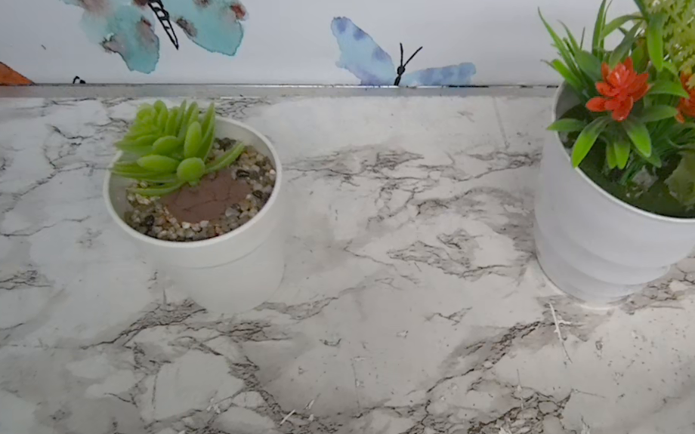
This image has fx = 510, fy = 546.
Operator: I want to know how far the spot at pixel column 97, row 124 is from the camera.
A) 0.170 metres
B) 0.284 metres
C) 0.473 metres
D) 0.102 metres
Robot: C) 0.473 metres
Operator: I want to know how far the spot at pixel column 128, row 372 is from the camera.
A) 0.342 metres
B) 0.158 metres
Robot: A) 0.342 metres
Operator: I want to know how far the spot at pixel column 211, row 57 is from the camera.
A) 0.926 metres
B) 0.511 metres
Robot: B) 0.511 metres
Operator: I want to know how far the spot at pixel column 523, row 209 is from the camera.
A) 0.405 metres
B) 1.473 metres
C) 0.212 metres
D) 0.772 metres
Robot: A) 0.405 metres
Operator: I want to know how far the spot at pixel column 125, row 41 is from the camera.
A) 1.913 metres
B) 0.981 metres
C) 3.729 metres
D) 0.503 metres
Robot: D) 0.503 metres
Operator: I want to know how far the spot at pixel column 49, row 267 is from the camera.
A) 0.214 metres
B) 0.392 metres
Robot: B) 0.392 metres
